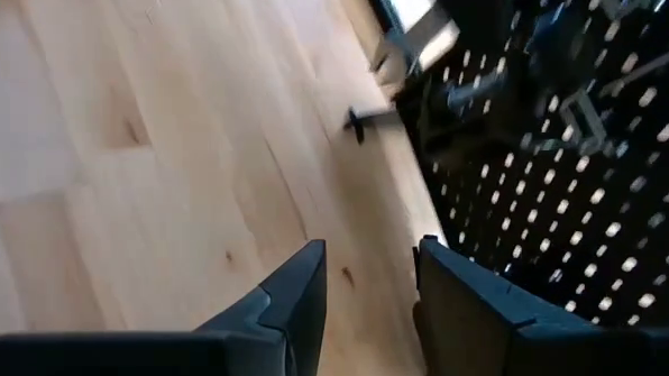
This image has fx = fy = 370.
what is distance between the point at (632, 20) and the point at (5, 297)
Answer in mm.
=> Close to 392 mm.
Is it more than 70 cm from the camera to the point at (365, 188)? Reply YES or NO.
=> NO.
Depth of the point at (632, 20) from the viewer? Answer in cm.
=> Approximately 22.6 cm.
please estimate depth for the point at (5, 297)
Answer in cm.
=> 18.4 cm.
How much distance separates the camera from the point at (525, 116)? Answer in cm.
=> 19.6 cm from the camera.
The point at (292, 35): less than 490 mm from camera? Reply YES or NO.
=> YES.
